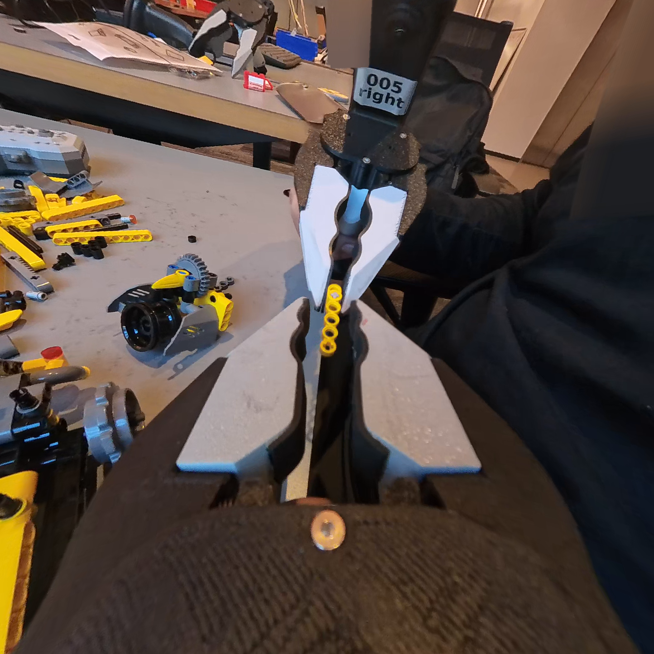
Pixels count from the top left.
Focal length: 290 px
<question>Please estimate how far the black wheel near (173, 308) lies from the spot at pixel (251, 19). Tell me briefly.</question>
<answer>Looks like 27.5 inches.</answer>
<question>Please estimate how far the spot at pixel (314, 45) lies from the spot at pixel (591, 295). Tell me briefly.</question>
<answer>Looks like 115.8 inches.</answer>
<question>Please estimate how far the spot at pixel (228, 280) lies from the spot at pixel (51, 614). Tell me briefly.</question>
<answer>Looks like 9.2 inches.</answer>
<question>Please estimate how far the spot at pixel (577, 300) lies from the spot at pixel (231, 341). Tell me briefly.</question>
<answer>Looks like 8.8 inches.</answer>
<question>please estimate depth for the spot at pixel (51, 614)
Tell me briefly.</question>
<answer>It's about 1.7 inches away.</answer>
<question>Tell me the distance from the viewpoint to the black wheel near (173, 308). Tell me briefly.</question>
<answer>Estimated at 7.3 inches.</answer>
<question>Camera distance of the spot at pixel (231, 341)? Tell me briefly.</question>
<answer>About 8.3 inches from the camera.</answer>
